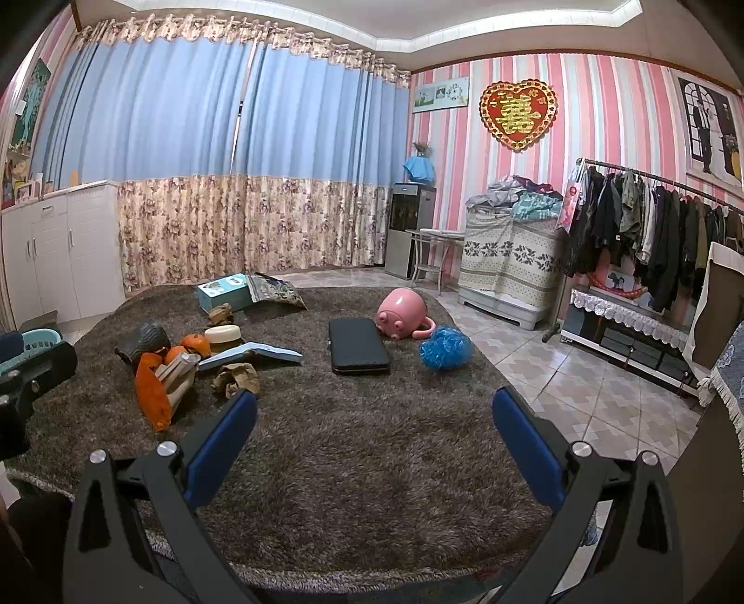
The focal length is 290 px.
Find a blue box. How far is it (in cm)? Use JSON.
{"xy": [233, 290], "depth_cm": 50.3}
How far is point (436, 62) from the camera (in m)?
2.391
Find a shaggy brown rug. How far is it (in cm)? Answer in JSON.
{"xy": [388, 481], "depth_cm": 21.6}
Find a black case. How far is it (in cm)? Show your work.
Location: (355, 340)
Edges: (329, 347), (384, 345)
Size in the image = √((384 - 329)² + (347 - 345)²) = 55 px
Actual size ≈ 8.0 cm
Depth = focal length × actual size / size in the image = 290 × 8.0 / 55 = 42.2 cm
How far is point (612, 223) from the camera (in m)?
1.292
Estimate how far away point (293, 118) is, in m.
2.192
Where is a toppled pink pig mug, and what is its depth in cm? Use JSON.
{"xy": [401, 317], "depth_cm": 46.7}
